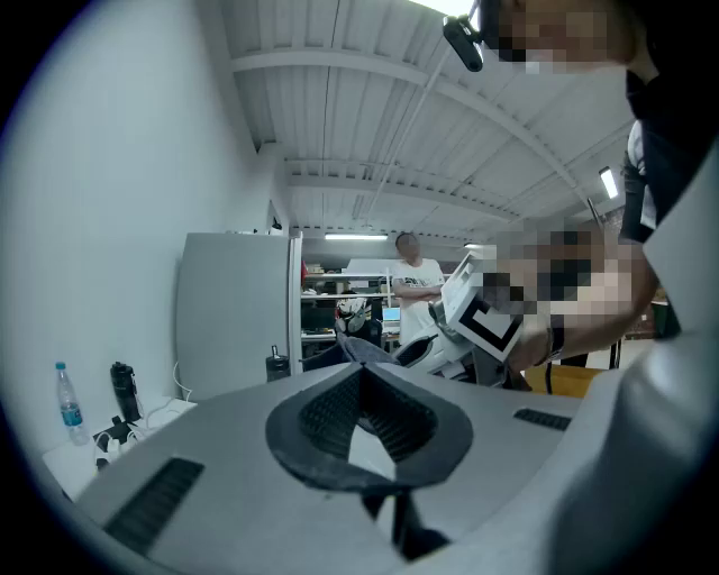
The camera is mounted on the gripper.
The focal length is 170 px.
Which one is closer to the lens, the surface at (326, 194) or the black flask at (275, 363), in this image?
the black flask at (275, 363)

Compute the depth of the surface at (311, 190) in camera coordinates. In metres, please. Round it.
approximately 2.2 m

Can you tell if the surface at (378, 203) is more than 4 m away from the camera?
nope

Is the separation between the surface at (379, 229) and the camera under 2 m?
nope

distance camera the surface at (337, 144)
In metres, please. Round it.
approximately 1.6 m

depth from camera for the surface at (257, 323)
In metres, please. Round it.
approximately 0.6 m

